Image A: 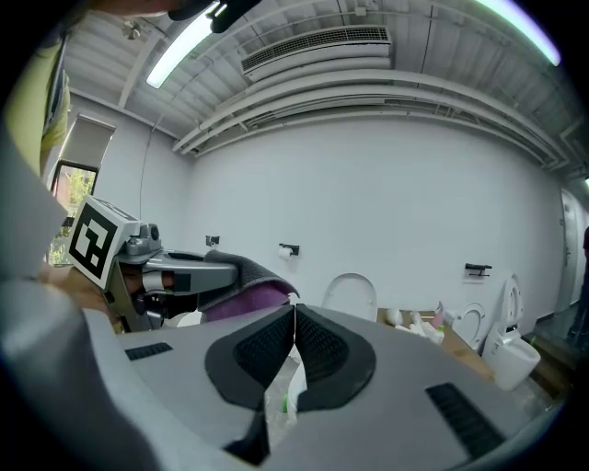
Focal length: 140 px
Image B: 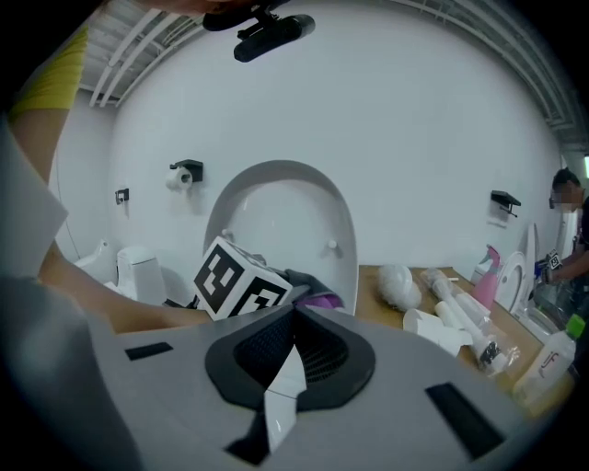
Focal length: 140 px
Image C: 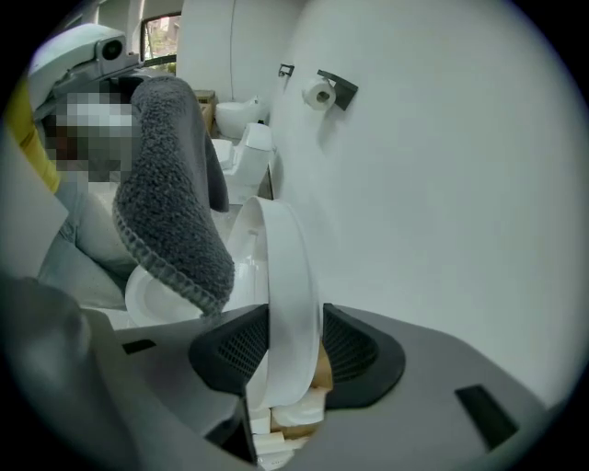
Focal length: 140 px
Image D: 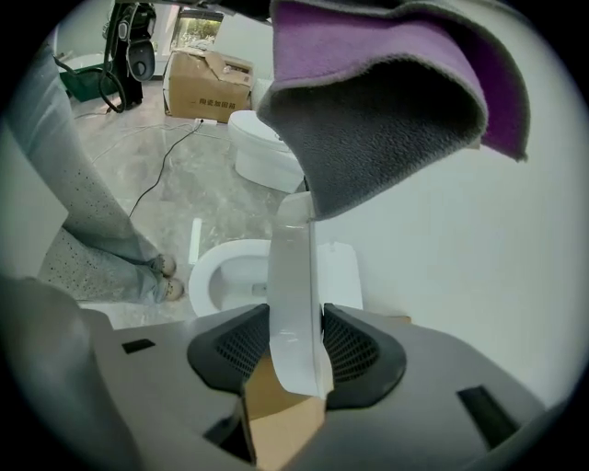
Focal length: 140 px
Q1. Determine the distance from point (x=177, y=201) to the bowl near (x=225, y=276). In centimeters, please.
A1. 65.8 centimeters.

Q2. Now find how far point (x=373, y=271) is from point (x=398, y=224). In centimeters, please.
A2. 29.9 centimeters.

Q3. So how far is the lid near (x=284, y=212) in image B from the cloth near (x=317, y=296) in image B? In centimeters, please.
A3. 18.4 centimeters.

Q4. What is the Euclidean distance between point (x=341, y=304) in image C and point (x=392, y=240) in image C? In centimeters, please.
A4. 26.9 centimeters.

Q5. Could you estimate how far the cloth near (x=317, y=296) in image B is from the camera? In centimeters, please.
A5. 25.8 centimeters.

